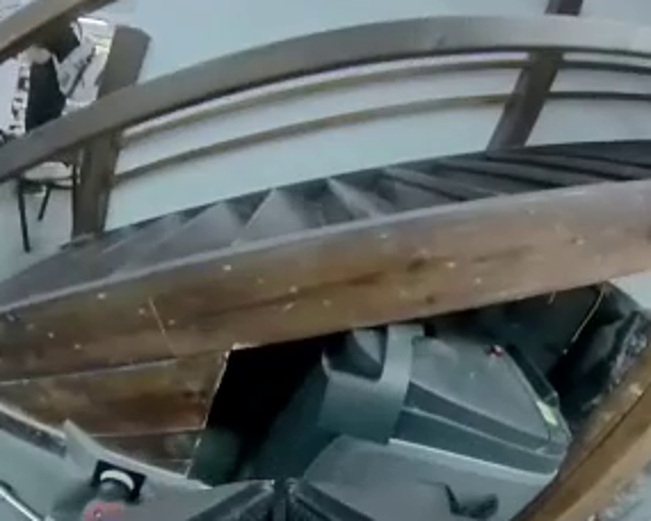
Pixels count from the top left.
> depth from camera for the wooden staircase at (307, 250)
Reply in plain English.
0.62 metres, roughly.
> Which sits closer to the camera, the spot at pixel (263, 135) or the spot at pixel (199, 396), in this frame? Reply in plain English.
The spot at pixel (199, 396), by the look of it.
> Of the spot at pixel (293, 129) and the spot at pixel (231, 211), which is a longer way from the camera? Reply in plain English.
My answer is the spot at pixel (293, 129).
> What's the camera depth reading for the spot at pixel (252, 122)? Reply in plain English.
1.85 metres from the camera.
> Would the spot at pixel (391, 151) be more than 1 metre from the camera in this shot?
Yes
